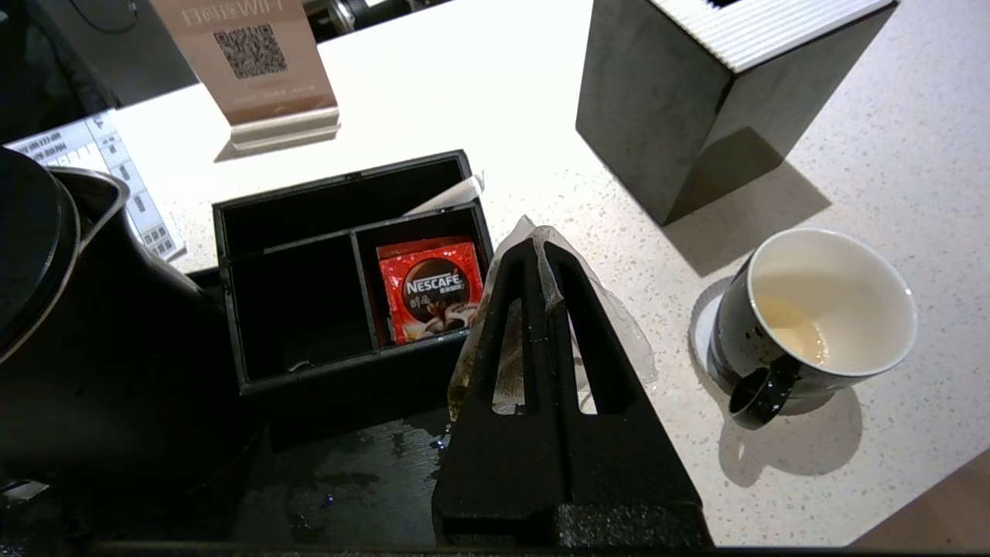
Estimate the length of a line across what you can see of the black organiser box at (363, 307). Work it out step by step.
Physical span: about 15.7 cm
Edges: (335, 177), (385, 408)
Apparent span = sqrt((385 - 335)^2 + (408 - 177)^2) = 236 px
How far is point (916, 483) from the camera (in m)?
0.320
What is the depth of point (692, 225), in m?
0.413
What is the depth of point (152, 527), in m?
0.312
